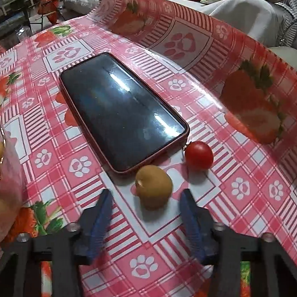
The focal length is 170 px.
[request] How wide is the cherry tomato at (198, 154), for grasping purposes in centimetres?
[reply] around 2.2 centimetres
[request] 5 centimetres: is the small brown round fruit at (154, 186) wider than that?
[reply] no
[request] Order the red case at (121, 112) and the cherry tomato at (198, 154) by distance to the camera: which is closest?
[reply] the cherry tomato
